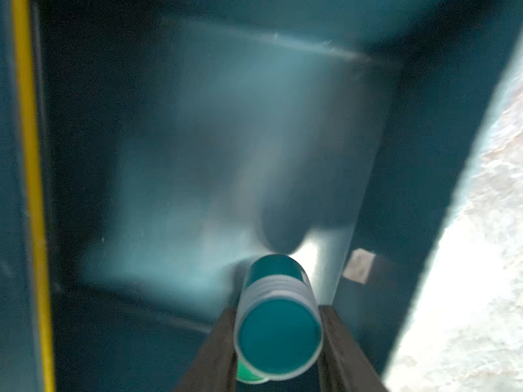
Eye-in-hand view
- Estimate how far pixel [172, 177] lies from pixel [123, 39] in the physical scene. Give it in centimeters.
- ~7.5 cm
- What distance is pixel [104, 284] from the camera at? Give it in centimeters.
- It's 16.8 cm away.
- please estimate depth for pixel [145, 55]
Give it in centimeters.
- Approximately 12.5 cm.
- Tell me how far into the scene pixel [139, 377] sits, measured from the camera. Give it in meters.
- The depth is 0.130 m.
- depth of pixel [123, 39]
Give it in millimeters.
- 125 mm from the camera.
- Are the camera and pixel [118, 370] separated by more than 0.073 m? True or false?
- True.
